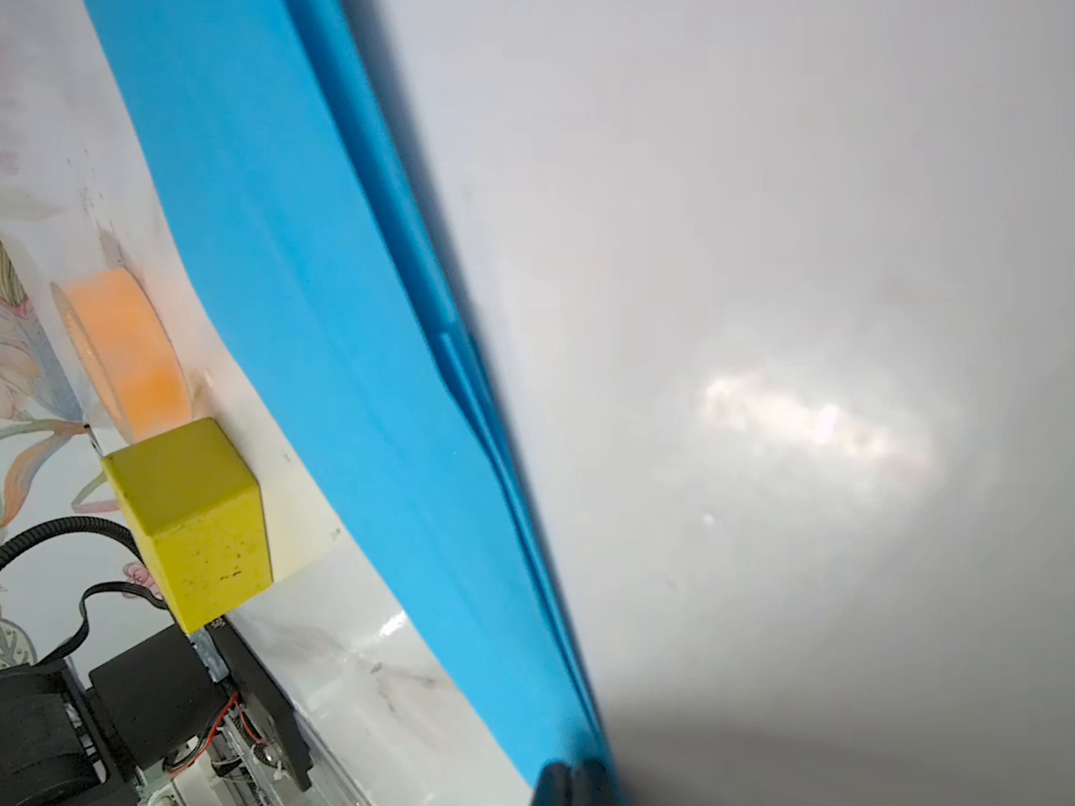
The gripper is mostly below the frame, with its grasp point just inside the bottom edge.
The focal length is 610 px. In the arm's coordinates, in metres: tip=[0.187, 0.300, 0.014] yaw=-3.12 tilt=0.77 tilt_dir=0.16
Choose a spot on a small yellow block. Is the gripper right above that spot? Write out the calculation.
Small yellow block: pixel (200, 515)
Going straight down, the gripper lands at: (585, 771)
Gap right in the image ≈ -0.126 m
Gap up in the image ≈ -0.010 m, after correcting for the viewing angle (in raw pixels, the point is above the landing spot)
Image right, in the arm's axes = (cos(yaw), sin(yaw)) = (cos(-3.12), sin(-3.12)) = (-1.000, -0.022)
Image up, in the arm's axes = (-sin(yaw), cos(yaw)) = (0.022, -1.000)
Move = gap right · image right + gap up · image up = -0.126 · (-1.000, -0.022) + (-0.010) · (0.022, -1.000) = (0.126, 0.013) m
New position = tip + move = (0.187, 0.300) + (0.126, 0.013) = (0.313, 0.313) m
Distance to move = √(0.126² + 0.013²) = 0.127 m
Lined up (within 0.02 m)? 0.127 ≥ 0.02, so no
